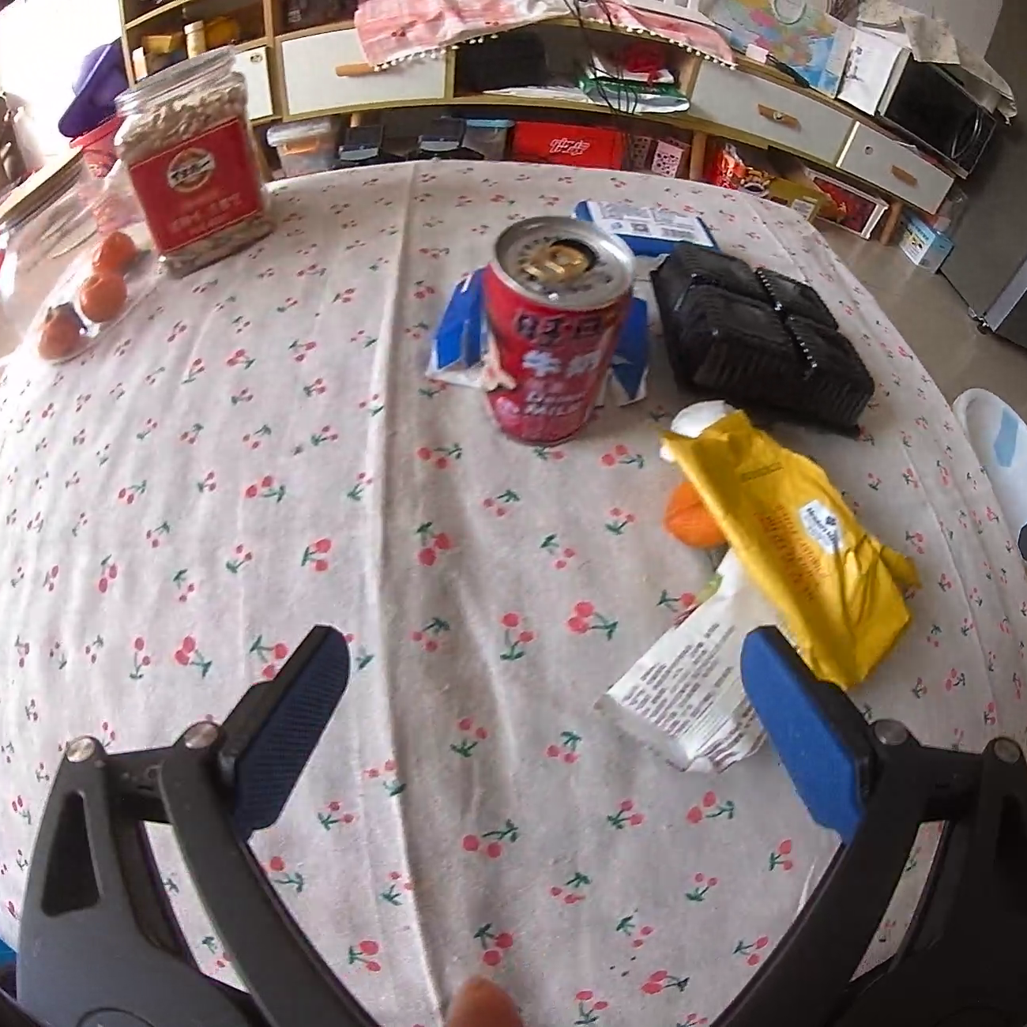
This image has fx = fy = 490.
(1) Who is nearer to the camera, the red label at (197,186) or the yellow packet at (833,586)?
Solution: the yellow packet
